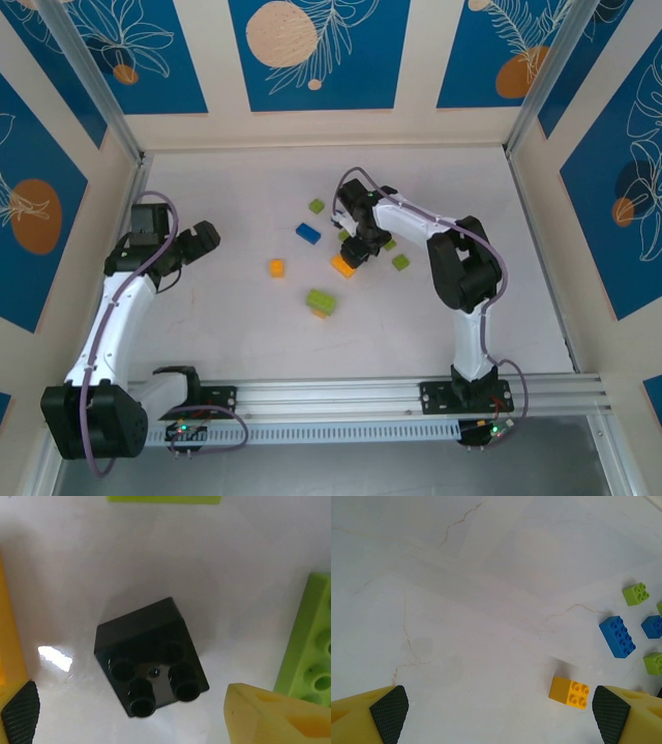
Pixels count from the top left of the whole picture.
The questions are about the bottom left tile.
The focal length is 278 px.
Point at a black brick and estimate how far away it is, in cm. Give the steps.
Pixel: (151, 655)
Opposite edges: (129, 613), (166, 705)
Span in pixels = sqrt((166 - 129)^2 + (705 - 613)^2) = 99 px
Real span ≈ 3.6 cm
Distance from the camera = focal length * real span / span in pixels = 278 * 3.6 / 99 = 10.1 cm
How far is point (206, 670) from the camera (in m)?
0.12
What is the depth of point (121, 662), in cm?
9.0
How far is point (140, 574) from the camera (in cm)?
10.1
